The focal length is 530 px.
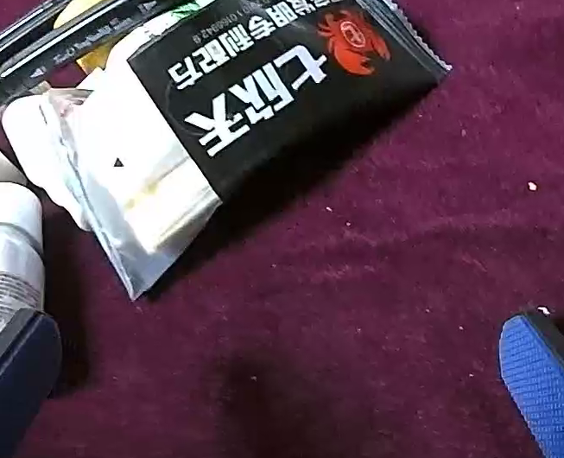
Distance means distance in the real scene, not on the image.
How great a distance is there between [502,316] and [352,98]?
0.078 meters

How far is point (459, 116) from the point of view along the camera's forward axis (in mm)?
161

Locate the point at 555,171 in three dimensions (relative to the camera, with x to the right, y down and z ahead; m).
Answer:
(0.079, -0.015, 0.139)

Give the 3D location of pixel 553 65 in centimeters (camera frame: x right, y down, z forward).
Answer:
(9.2, -5.3, 15.7)

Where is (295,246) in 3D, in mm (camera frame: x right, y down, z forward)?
(4, 5, 159)

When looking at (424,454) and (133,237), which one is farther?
(133,237)

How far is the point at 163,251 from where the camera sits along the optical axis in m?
0.159

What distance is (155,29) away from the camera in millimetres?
190

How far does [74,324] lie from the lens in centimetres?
17.1

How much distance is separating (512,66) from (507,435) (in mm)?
118

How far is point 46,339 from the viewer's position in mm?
105

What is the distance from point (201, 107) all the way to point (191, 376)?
0.077 meters

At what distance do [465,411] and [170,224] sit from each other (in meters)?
0.097

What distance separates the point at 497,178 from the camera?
145mm

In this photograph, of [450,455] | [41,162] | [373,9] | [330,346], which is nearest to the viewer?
[450,455]

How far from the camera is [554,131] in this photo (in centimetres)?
14.5

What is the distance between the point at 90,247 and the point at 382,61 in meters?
0.122

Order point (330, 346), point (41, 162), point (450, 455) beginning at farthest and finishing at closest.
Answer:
point (41, 162), point (330, 346), point (450, 455)

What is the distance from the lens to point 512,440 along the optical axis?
11.0cm

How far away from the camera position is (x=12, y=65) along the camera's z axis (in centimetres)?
19.6

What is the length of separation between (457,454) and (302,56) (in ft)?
0.386

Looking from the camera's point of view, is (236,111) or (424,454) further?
(236,111)

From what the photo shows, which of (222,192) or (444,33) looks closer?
(222,192)
